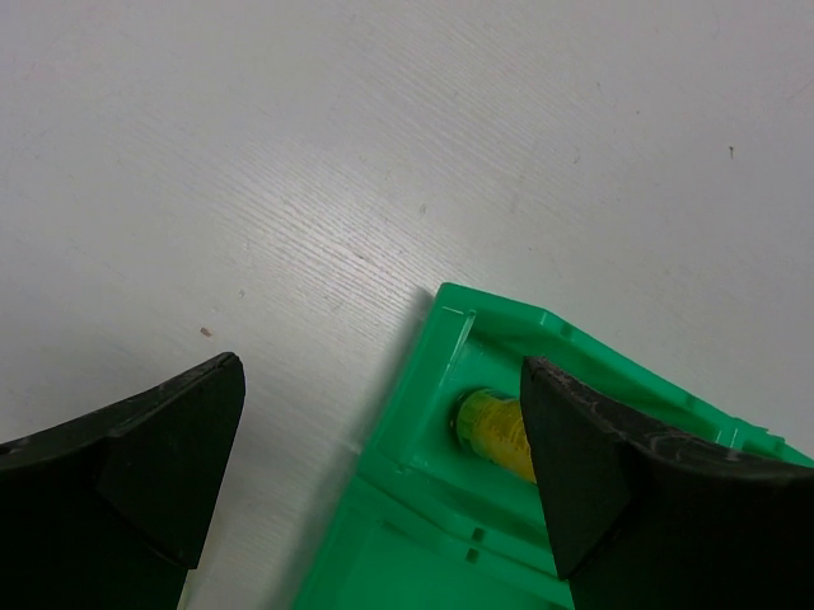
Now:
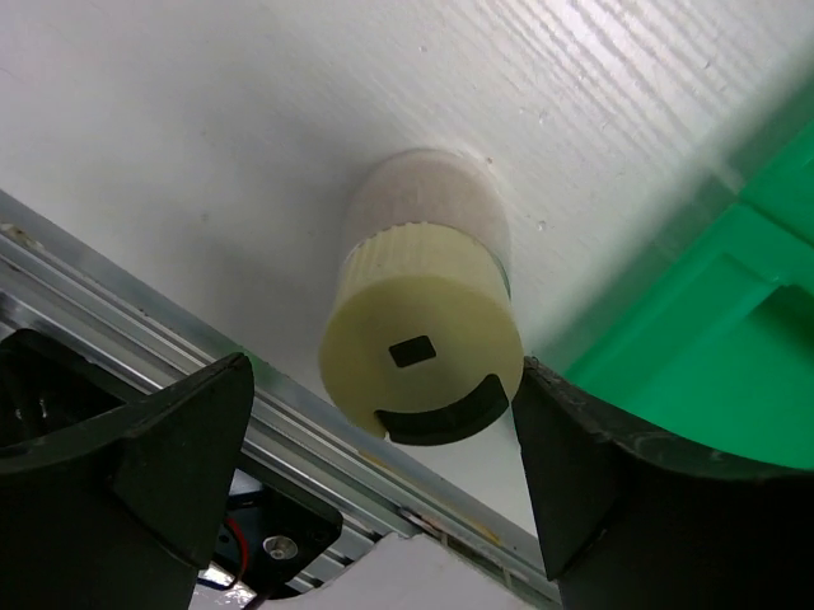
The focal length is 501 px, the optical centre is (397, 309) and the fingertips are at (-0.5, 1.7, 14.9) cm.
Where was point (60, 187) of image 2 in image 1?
out of view
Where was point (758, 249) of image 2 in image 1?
[365, 501]
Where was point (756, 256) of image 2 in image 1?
[365, 505]
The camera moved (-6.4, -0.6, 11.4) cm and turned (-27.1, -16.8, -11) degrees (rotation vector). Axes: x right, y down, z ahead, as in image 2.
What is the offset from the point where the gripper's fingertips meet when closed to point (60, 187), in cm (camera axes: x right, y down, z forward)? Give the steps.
In image 1: out of view, so can't triangulate
Depth ≈ 20.8 cm
Right of the camera ≈ -14.2 cm
Down from the camera ≈ -5.2 cm
Offset = (right, down, depth) - fingertips = (-14.2, -5.2, 20.8) - (-0.5, 1.7, 14.9) = (-13.7, -6.9, 5.9) cm
Would the fingertips close on that exact spot? no
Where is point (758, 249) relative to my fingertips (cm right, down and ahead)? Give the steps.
In image 1: (365, 501)
Lens distortion: small
Corrected for the turn = (365, 501) rotated by (27.1, 16.8, 11) degrees = (501, 261)
Shift in x = 501 - 758 = -257 px
Pixels from centre = 501 - 397 = 104 px
Depth = (focal length · move right - pixels from centre · move ahead) / shift = (501 · (-6.4) - 104 · 11.4) / (-257) = (-3206.4 - 1185.6) / (-257) = -4392 / (-257) = 17.1 cm
Right of the camera ≈ 12.5 cm
Down from the camera ≈ -2.1 cm
Offset = (right, down, depth) - fingertips = (12.5, -2.1, 17.1) - (-0.5, 1.7, 14.9) = (13.0, -3.8, 2.2) cm
Would the fingertips close on that exact spot? no
